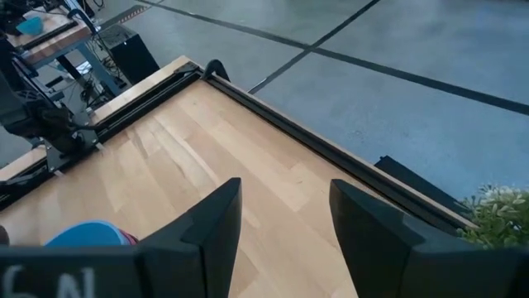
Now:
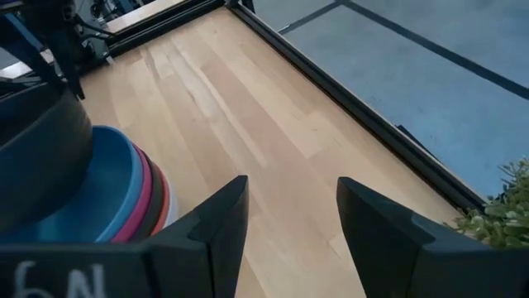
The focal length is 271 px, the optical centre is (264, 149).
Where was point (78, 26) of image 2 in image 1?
[67, 119]
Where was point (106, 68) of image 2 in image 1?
[96, 154]
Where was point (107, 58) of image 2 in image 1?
[97, 144]
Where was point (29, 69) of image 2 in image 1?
[22, 168]
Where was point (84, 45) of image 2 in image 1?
[74, 137]
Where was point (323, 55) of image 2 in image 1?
[303, 100]
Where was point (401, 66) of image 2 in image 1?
[377, 97]
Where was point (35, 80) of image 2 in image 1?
[27, 178]
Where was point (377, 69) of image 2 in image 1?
[355, 104]
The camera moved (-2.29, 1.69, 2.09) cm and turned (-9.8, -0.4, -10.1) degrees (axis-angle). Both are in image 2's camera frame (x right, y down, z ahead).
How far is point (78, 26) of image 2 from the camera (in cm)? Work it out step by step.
Same point in image 1: (67, 119)
Lens distortion: small
Without the rotation = (67, 119) rotated by (9.8, 0.4, 10.1) degrees = (74, 35)
Disparity in y = 35 - 26 = 9 px, too small to triangulate
Estimated depth ≈ 59.8 cm
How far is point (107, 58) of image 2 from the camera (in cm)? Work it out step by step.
Same point in image 1: (97, 144)
Lens distortion: small
Without the rotation = (97, 144) rotated by (9.8, 0.4, 10.1) degrees = (103, 67)
Disparity in y = 67 - 58 = 9 px, too small to triangulate
Estimated depth ≈ 62.0 cm
